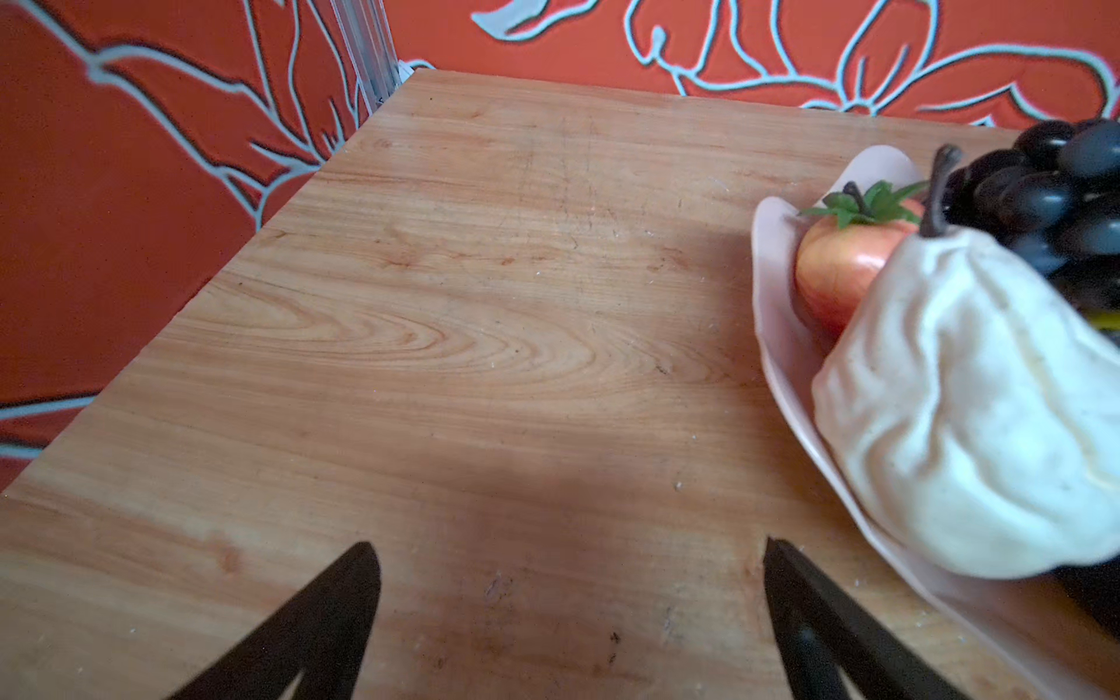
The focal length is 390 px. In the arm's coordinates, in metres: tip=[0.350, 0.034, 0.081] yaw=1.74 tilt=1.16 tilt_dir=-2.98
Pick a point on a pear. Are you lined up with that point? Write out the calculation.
Pear: at (966, 382)
Where the gripper would land if lowered vertically: (563, 606)
Offset right in the image ~ 0.092 m
Offset up in the image ~ 0.028 m
Image right, in the arm's axes = (cos(yaw), sin(yaw)) = (cos(1.74), sin(1.74)) = (-0.168, 0.986)
Image up, in the arm's axes = (-sin(yaw), cos(yaw)) = (-0.986, -0.168)
Move = offset right * image right + offset up * image up = 0.092 * (-0.168, 0.986) + 0.028 * (-0.986, -0.168) = (-0.043, 0.086) m
New position = tip + move = (0.350, 0.034) + (-0.043, 0.086) = (0.307, 0.120) m
Distance to move = sqrt((-0.043)**2 + 0.086**2) = 0.096 m
Lined up (within 0.02 m)? 0.096 >= 0.02, so no
